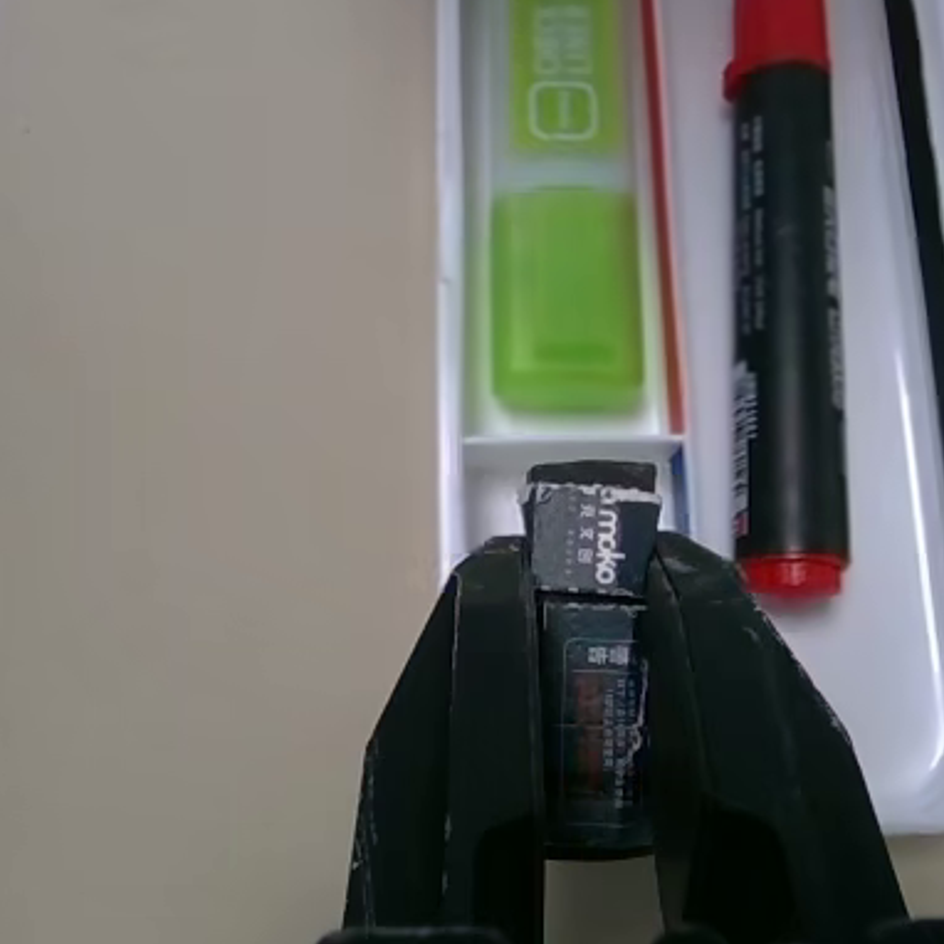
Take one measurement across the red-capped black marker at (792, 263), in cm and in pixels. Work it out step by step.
True size ≈ 1.6 cm
Endpoints: (736, 265), (837, 263)
Apparent size = √((837 - 736)² + (265 - 263)²) = 101 px
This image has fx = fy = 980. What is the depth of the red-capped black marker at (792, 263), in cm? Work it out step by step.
Depth = focal length × true size / apparent size = 980 × 1.6 / 101 = 15.5 cm
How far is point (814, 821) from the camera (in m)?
0.076
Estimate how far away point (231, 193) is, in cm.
16.7
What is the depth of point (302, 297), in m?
0.164
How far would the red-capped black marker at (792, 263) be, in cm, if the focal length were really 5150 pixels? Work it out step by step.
Depth = focal length × true size / apparent size = 5150 × 1.6 / 101 = 81.6 cm
